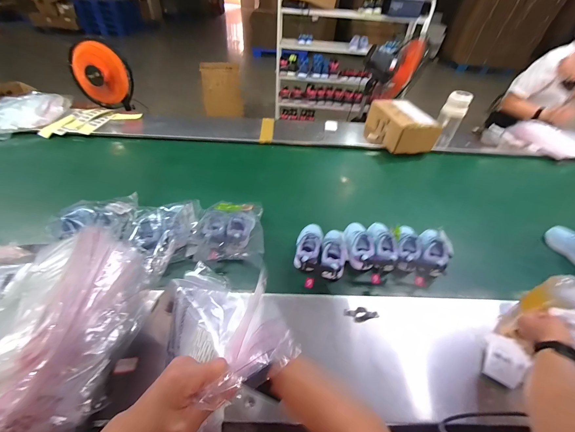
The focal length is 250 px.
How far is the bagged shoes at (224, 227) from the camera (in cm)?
74.6
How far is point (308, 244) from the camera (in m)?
0.686
